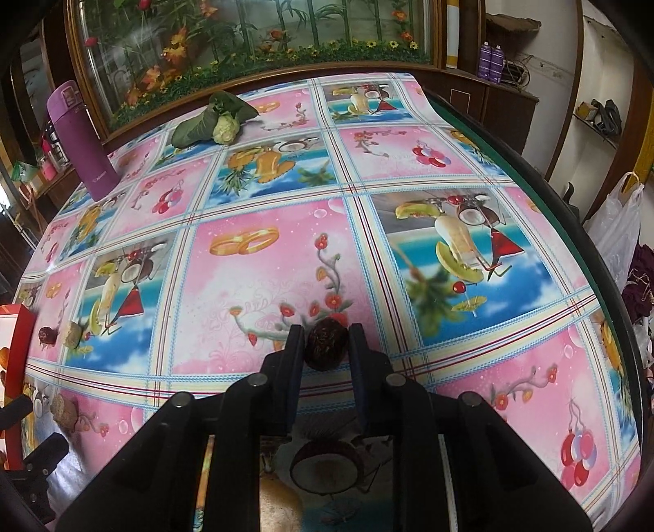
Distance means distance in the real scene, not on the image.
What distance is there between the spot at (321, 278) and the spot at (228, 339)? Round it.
Roughly 7 cm.
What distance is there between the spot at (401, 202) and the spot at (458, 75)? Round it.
Roughly 123 cm.
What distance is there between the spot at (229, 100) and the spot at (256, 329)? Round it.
Roughly 31 cm.
